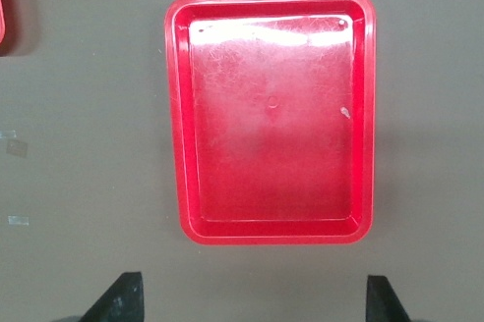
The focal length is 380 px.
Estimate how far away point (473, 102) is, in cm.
50.8
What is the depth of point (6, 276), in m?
0.586
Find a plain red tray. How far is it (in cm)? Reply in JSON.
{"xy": [272, 70], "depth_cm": 51.0}
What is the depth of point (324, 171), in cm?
53.2
